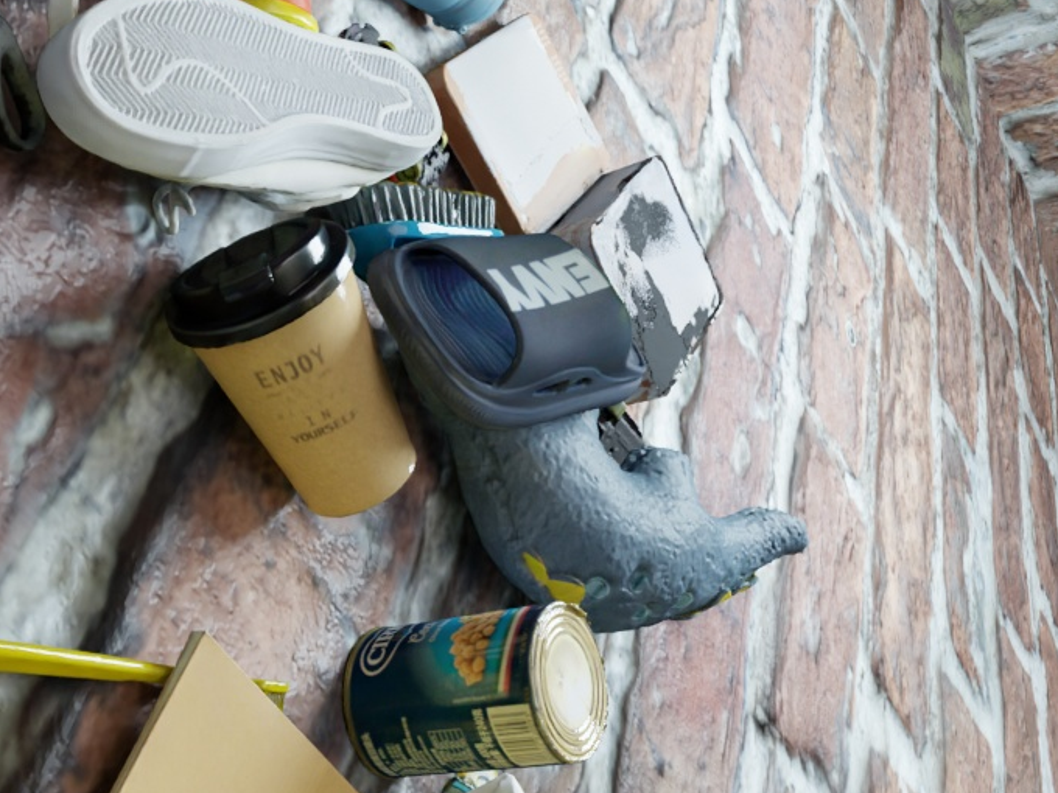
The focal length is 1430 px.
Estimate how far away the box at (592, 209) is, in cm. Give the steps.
Edge pixels: (470, 46), (693, 353)
Actual size parallel to the image plane ≈ 26.4 cm
Size in pixels = √((693 − 470)² + (353 − 46)²) = 379 px
Distance = focal length × actual size ÷ size in pixels = 1430 × 26.4 ÷ 379 = 99.6 cm
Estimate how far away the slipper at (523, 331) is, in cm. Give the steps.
Edge pixels: (384, 321), (633, 321)
Actual size parallel to the image plane ≈ 13.3 cm
Size in pixels = 633 − 384 = 249 px
Distance = focal length × actual size ÷ size in pixels = 1430 × 13.3 ÷ 249 = 76.4 cm
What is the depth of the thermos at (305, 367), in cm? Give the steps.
Edge pixels: (252, 232), (341, 517)
Actual size parallel to the image plane ≈ 14.1 cm
Size in pixels = √((341 − 252)² + (517 − 232)²) = 299 px
Distance = focal length × actual size ÷ size in pixels = 1430 × 14.1 ÷ 299 = 67.4 cm
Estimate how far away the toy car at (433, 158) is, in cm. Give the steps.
Edge pixels: (367, 22), (428, 186)
Actual size parallel to the image plane ≈ 10.4 cm
Size in pixels = √((428 − 367)² + (186 − 22)²) = 175 px
Distance = focal length × actual size ÷ size in pixels = 1430 × 10.4 ÷ 175 = 85.0 cm
